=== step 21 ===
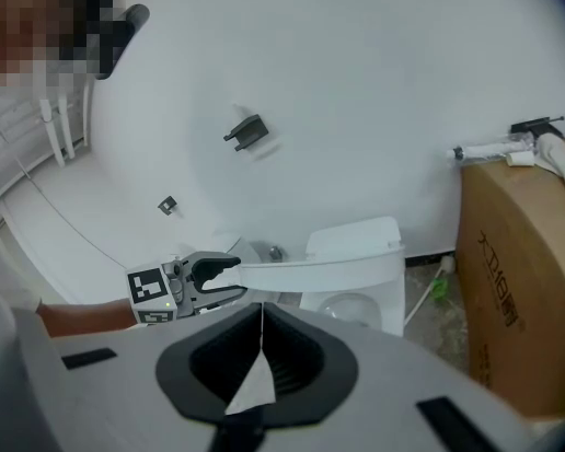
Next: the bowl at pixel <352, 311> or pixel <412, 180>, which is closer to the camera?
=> The bowl at pixel <352, 311>.
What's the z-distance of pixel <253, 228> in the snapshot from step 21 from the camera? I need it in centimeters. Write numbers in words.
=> One hundred sixteen centimetres.
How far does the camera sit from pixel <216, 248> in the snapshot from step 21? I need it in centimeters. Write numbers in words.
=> Ninety-eight centimetres.
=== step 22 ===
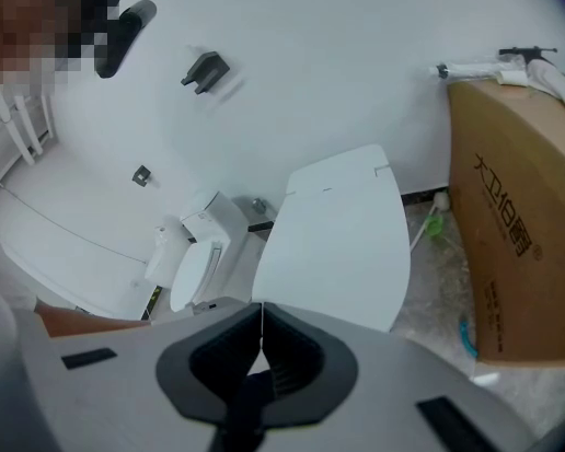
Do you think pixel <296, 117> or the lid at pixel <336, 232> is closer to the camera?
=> The lid at pixel <336, 232>.
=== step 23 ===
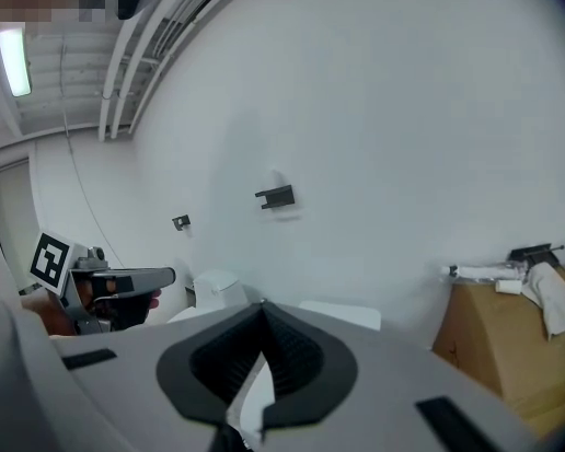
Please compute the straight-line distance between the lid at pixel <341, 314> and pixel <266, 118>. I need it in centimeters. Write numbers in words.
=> One hundred two centimetres.
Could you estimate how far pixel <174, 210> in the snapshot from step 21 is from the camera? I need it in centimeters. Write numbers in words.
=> One hundred forty-two centimetres.
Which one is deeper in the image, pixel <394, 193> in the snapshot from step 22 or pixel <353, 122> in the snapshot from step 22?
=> Pixel <353, 122> in the snapshot from step 22.
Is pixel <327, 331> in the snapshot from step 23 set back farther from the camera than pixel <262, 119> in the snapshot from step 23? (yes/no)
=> No.
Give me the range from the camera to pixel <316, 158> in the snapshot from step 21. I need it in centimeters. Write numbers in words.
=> Seventy centimetres.
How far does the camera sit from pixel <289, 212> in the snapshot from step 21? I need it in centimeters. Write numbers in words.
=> Ninety-six centimetres.
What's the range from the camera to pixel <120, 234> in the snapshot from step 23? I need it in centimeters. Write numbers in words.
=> One hundred sixty-six centimetres.
